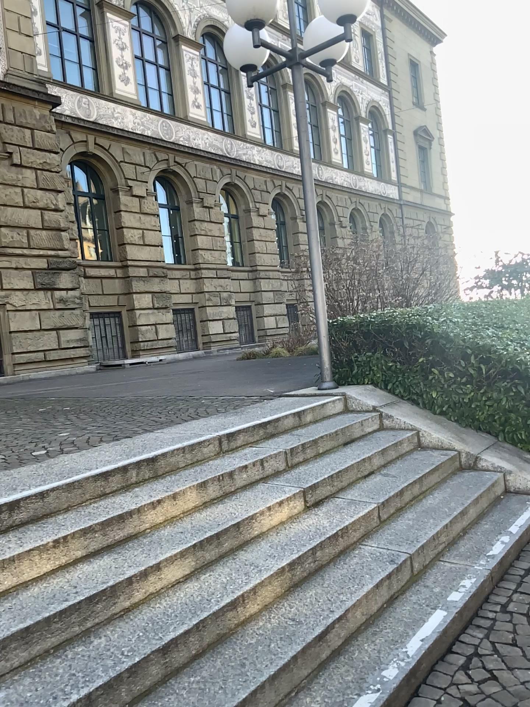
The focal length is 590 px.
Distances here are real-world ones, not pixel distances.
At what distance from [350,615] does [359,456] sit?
173cm

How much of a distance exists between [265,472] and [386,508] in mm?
807

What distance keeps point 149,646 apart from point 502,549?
2206 millimetres

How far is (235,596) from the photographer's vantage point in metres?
2.58

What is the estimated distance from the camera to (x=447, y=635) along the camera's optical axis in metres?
2.71

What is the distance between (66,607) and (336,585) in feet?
4.19

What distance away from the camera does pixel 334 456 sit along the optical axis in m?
4.27

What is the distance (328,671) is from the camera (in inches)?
95.9

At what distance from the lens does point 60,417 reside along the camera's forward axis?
4992 millimetres

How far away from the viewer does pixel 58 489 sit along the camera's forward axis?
3080mm

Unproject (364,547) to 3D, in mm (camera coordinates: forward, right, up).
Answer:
(3285, 563, -1125)

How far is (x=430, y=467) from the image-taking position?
4.36 metres

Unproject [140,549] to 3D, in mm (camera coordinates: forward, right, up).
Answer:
(2770, -581, -962)

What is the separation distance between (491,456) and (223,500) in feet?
8.05

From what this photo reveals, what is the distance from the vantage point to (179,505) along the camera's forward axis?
323cm

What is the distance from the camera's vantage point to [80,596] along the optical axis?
237 centimetres

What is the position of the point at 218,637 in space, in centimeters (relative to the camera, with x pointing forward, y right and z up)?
(244, -19, -122)
